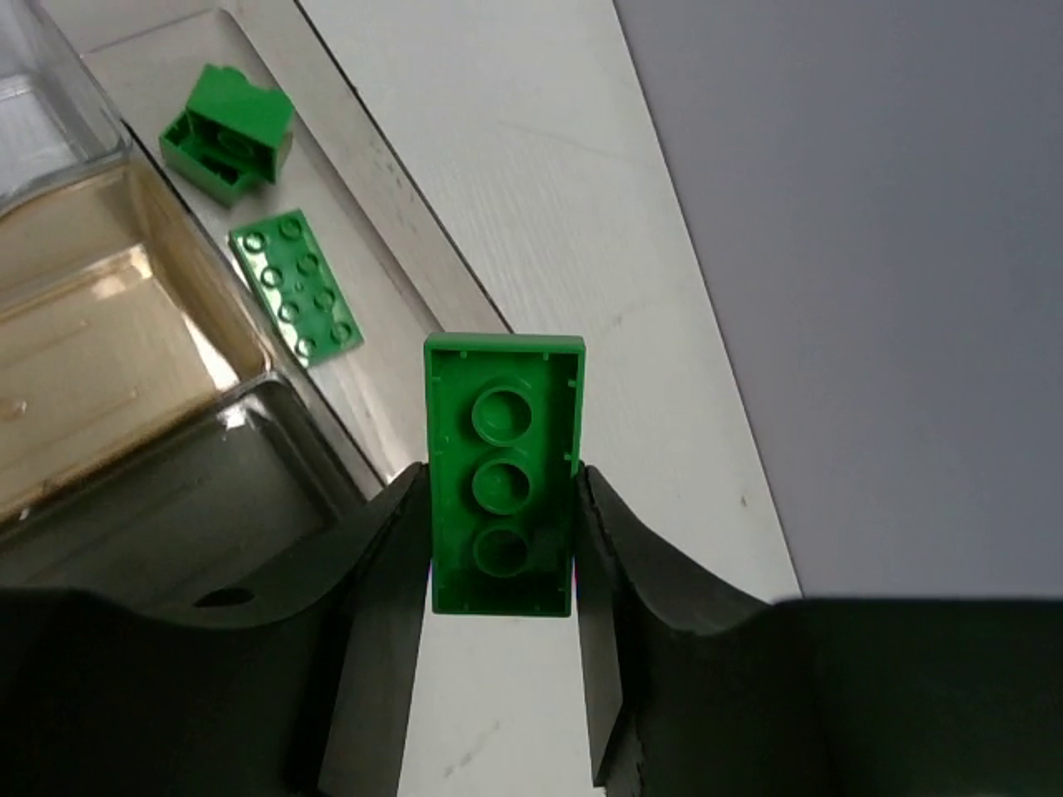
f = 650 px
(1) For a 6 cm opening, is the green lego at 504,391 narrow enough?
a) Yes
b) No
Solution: a
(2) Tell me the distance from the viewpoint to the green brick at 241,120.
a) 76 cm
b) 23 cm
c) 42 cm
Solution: b
